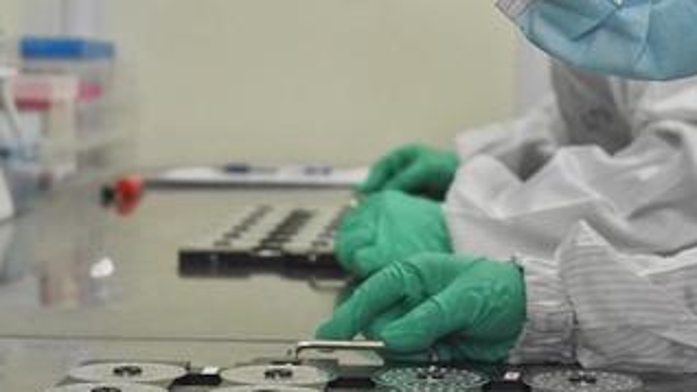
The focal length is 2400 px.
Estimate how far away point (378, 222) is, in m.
1.919
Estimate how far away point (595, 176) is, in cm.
186.0
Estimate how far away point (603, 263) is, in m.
1.541
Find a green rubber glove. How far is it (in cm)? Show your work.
Location: (437, 307)
Endpoints: (316, 331), (522, 305)
Size in pixels = √((522 - 316)² + (331 - 305)²) = 208 px
Physical size ≈ 13.2 cm
Distance = focal length · physical size / size in pixels = 2400 · 13.2 / 208 = 152.3 cm
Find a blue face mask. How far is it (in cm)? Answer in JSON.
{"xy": [641, 20], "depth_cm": 134.9}
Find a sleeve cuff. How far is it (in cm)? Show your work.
Location: (544, 316)
Endpoints: (540, 259), (549, 362)
Size in pixels = √((549 - 540)² + (362 - 259)²) = 103 px
Physical size ≈ 6.6 cm
Distance = focal length · physical size / size in pixels = 2400 · 6.6 / 103 = 153.8 cm
